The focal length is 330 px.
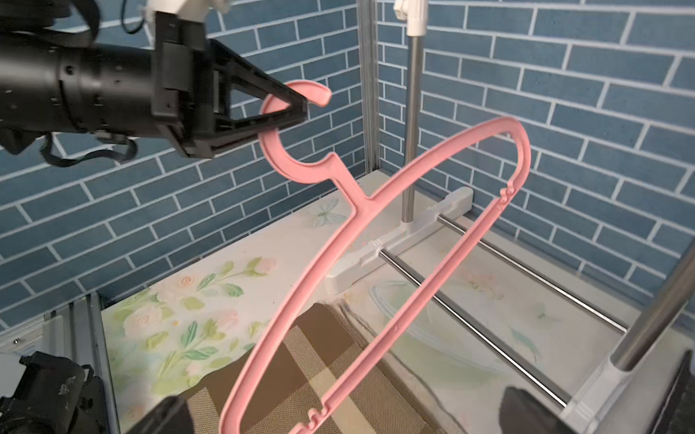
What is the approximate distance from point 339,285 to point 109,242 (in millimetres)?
461

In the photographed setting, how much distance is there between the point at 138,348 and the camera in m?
0.543

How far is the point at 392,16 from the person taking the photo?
721mm

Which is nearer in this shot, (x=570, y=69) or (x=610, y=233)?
(x=570, y=69)

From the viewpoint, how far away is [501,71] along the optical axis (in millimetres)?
592

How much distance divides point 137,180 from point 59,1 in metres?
0.479

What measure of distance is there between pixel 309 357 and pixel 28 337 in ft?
1.796

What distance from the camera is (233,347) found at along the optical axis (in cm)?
53.5

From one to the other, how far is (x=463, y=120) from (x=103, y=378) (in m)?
0.782

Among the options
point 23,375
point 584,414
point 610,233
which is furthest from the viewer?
point 610,233

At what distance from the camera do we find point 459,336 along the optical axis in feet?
1.715

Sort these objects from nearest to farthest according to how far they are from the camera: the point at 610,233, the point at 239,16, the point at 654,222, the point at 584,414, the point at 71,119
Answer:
the point at 71,119 → the point at 584,414 → the point at 654,222 → the point at 610,233 → the point at 239,16

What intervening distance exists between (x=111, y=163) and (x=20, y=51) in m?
0.453

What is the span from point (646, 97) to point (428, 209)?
366 mm

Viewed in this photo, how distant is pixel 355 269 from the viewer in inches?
23.87

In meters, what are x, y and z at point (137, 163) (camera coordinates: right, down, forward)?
(-0.396, -0.093, 0.603)

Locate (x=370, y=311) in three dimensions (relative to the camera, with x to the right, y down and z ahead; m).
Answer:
(0.039, 0.153, 0.569)

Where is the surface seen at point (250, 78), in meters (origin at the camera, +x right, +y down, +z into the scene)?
(-0.071, -0.094, 0.236)

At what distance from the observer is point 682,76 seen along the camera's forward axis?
435mm

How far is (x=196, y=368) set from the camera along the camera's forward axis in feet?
1.669

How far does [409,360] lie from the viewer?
1.635ft

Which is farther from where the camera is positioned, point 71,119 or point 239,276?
point 239,276

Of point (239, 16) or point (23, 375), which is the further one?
point (239, 16)
